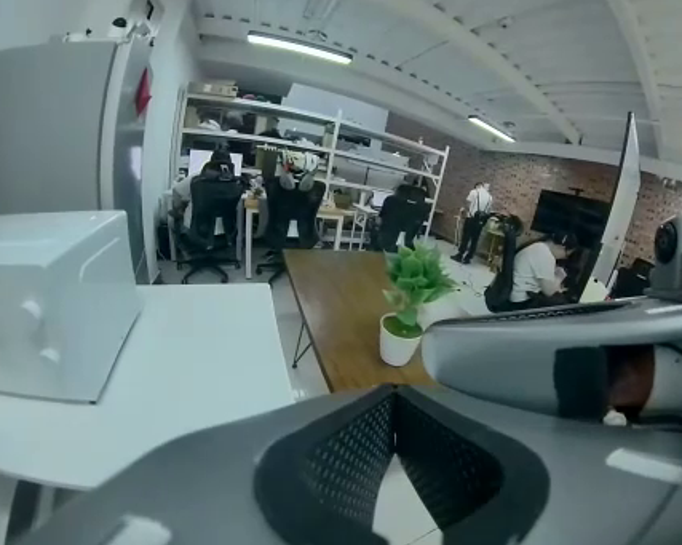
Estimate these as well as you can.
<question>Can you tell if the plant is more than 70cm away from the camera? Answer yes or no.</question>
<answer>No</answer>
